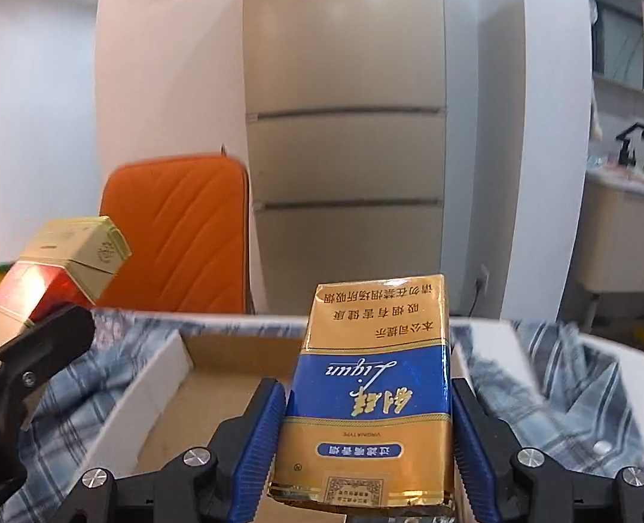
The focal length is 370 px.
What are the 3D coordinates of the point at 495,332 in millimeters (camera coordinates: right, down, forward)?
(187, 75, 361)

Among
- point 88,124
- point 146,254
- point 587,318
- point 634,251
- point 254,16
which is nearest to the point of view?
point 146,254

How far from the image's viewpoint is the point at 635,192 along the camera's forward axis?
881mm

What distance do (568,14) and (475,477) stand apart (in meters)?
1.250

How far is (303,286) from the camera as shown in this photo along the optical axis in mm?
1074

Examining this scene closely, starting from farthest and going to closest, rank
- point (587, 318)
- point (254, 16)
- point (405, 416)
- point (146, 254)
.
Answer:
point (587, 318), point (254, 16), point (146, 254), point (405, 416)

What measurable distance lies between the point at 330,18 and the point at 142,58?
101.4 cm

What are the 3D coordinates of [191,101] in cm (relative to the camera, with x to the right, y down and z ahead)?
(-55.9, -67.3, 137.6)

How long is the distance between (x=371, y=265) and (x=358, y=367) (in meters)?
0.916

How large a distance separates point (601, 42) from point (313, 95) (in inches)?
54.17

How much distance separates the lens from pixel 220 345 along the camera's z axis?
306 mm

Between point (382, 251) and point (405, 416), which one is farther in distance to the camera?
point (382, 251)

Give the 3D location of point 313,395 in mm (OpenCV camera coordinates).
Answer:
(-3, 43, 112)

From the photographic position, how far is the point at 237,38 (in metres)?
1.260

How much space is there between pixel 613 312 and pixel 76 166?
394.2 centimetres

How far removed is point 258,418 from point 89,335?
7.6 cm

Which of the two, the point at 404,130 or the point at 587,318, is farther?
the point at 587,318

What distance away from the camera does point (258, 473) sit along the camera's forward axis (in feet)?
0.272

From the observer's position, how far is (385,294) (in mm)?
136

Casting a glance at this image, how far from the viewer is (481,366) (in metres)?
0.290

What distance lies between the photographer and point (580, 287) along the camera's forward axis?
55.25 inches

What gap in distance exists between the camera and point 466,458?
0.265ft

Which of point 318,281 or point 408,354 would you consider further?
point 318,281
